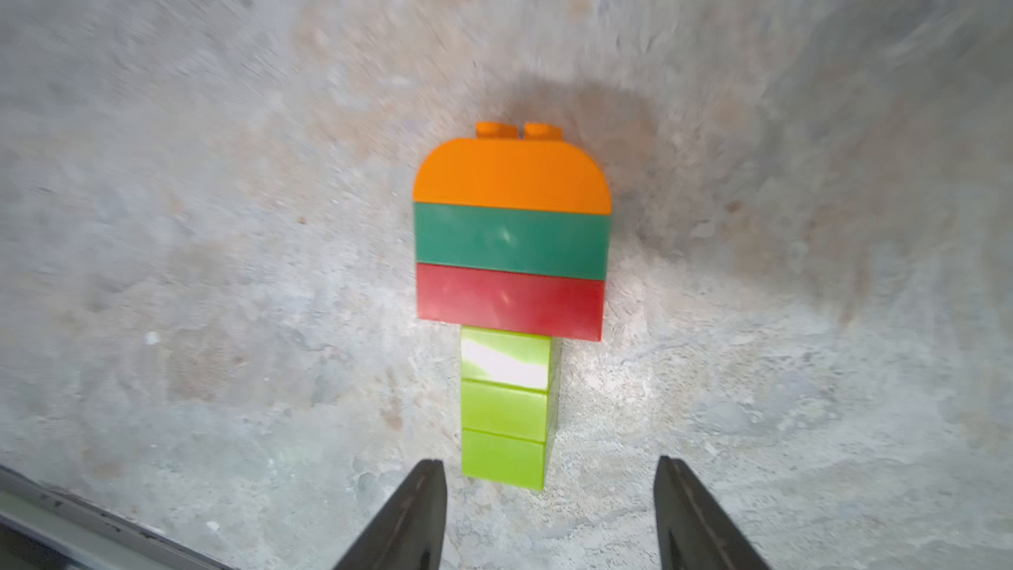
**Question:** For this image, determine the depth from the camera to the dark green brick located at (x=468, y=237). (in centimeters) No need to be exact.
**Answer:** Around 12 cm.

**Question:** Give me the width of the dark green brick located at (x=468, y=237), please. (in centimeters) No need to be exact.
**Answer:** Around 2 cm.

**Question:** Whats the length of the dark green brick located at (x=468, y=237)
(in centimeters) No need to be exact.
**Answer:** Around 6 cm.

